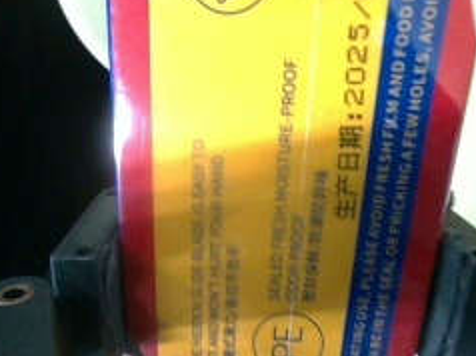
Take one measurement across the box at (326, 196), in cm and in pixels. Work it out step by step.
True size ≈ 5.8 cm
Edge pixels: (119, 196), (445, 196)
Apparent size = 445 - 119 = 326 px
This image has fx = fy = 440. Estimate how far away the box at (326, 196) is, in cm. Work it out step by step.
Distance from the camera = focal length × true size / apparent size = 440 × 5.8 / 326 = 7.8 cm
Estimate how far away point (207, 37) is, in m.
0.069
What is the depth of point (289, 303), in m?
0.082
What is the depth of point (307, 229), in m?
0.078
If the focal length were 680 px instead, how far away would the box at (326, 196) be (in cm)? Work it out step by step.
Distance from the camera = focal length × true size / apparent size = 680 × 5.8 / 326 = 12.1 cm
